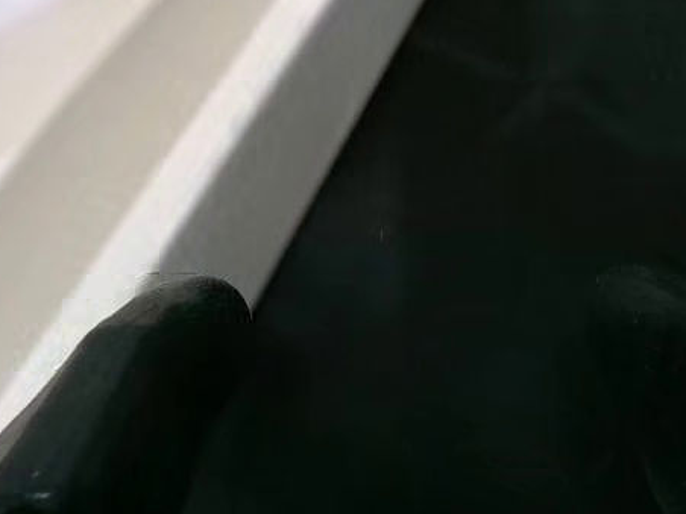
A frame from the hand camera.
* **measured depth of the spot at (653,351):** 77 mm
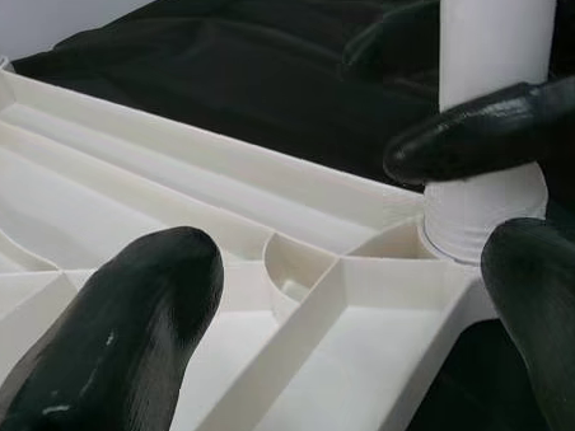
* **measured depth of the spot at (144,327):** 68 mm
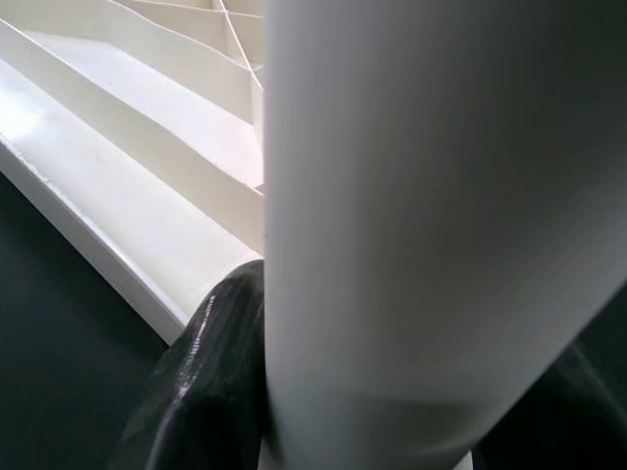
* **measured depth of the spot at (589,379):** 59 mm
